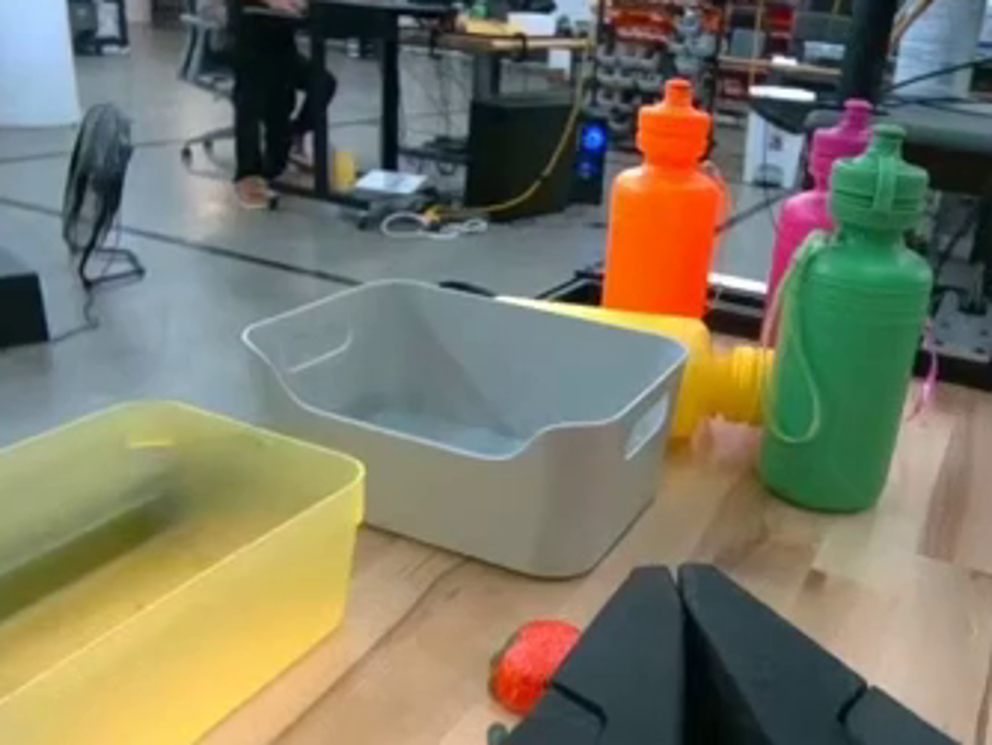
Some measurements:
Suppose the green plastic squeeze bottle at pixel (856, 295) gets nudged to the right in the picture; would it end up more centred?
1. no 2. yes
1.
The shallow yellow translucent plastic bin at pixel (4, 630) should sit in the middle of the final image. Adding canvas is not allowed, only trimming: which side, right or left?
1. right 2. left
1.
